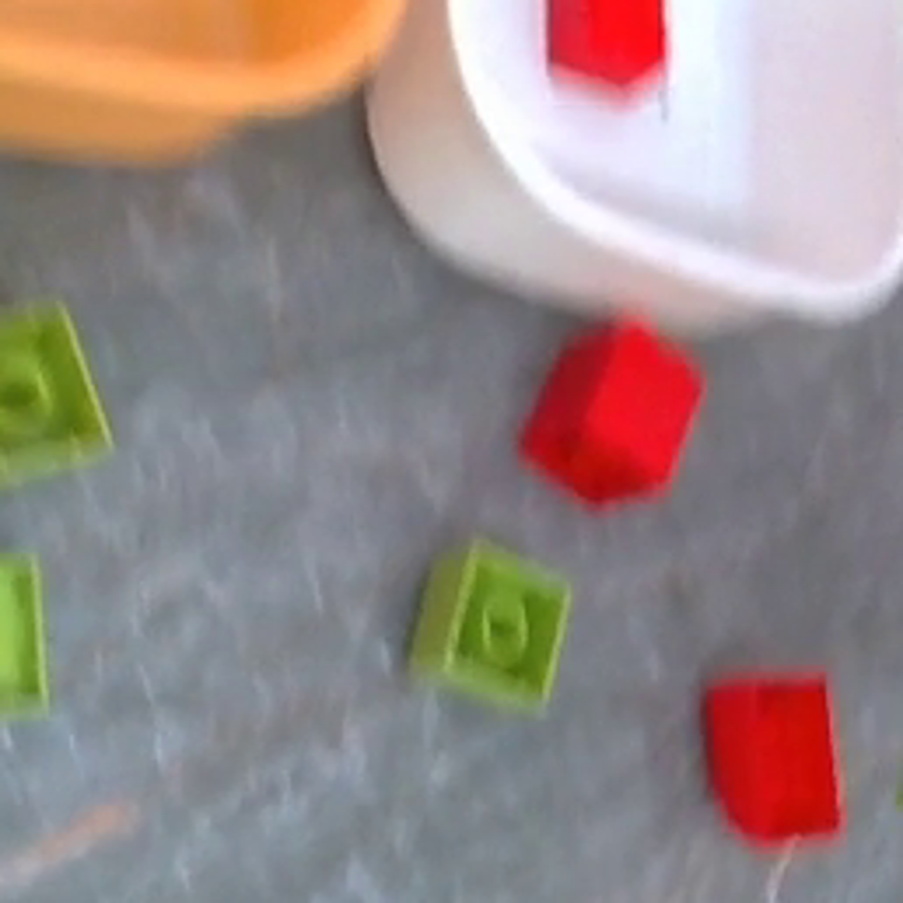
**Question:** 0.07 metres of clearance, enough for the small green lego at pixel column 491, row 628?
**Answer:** yes

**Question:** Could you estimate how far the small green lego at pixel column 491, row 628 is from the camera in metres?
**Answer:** 0.351 metres

